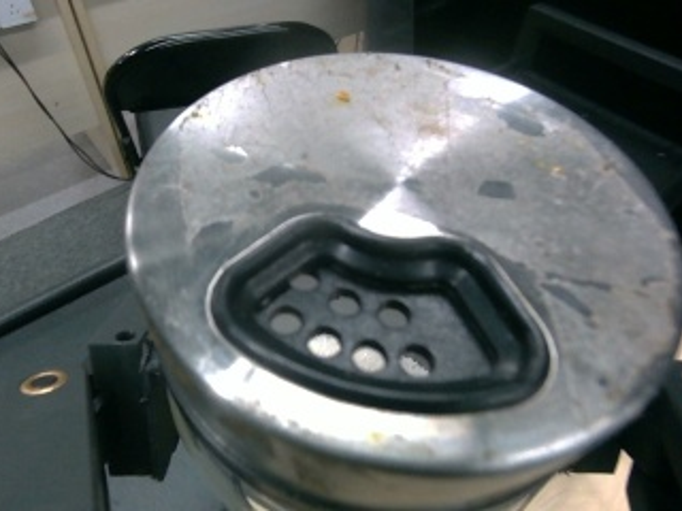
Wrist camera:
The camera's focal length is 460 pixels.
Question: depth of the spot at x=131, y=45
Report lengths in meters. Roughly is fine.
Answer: 1.74 m.

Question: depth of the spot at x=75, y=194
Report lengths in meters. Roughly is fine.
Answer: 1.69 m.

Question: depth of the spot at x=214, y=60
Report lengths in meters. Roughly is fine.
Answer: 1.00 m.

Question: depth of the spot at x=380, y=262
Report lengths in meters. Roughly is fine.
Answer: 0.08 m.

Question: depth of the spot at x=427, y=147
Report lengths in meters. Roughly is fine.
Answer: 0.09 m.

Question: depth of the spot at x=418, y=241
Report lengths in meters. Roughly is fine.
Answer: 0.08 m.

